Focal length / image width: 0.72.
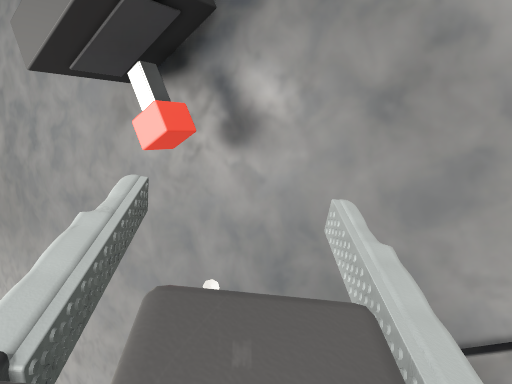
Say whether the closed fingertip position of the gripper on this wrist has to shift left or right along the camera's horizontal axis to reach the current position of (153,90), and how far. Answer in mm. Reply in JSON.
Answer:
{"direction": "left", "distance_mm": 80}

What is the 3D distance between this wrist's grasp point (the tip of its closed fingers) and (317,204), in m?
0.155

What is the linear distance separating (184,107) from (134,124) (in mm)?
45

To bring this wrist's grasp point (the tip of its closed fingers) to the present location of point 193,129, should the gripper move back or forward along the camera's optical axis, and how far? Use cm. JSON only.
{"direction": "forward", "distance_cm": 15.6}

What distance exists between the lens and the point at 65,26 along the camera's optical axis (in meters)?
0.291

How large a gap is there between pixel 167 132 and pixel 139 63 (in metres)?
0.070

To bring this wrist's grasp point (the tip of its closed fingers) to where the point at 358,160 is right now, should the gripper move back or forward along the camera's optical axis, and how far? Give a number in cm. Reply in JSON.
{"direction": "forward", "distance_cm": 11.8}

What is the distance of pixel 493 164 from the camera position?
0.237 m

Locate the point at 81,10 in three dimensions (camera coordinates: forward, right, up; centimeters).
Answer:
(28.2, -13.2, 13.7)

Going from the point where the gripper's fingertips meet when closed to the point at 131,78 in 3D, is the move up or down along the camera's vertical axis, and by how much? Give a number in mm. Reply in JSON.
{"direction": "up", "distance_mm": 105}

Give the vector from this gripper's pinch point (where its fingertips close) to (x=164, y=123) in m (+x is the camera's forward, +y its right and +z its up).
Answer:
(0.132, -0.066, 0.061)

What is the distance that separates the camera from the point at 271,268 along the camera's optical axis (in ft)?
1.139

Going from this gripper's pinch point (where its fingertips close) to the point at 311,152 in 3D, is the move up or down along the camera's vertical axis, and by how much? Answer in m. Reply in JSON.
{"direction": "up", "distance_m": 0.038}

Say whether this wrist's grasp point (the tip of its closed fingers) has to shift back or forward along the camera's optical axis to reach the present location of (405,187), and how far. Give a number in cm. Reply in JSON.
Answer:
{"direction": "forward", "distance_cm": 10.1}

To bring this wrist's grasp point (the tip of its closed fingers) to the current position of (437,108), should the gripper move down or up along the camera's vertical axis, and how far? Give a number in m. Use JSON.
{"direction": "up", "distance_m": 0.062}

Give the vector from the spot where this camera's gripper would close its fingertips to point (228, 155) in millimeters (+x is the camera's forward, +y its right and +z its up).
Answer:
(191, -19, 41)

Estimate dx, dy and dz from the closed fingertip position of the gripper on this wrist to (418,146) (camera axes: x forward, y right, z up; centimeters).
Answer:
(9.3, 12.1, 3.7)

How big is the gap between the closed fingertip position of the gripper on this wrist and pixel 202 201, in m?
0.224

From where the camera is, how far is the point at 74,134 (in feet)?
1.668
